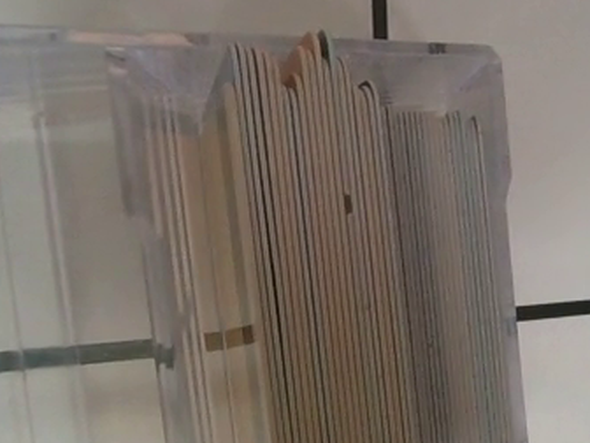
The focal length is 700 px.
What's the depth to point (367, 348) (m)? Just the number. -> 0.091
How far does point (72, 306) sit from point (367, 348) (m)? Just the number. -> 0.075
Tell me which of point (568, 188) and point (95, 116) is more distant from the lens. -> point (568, 188)
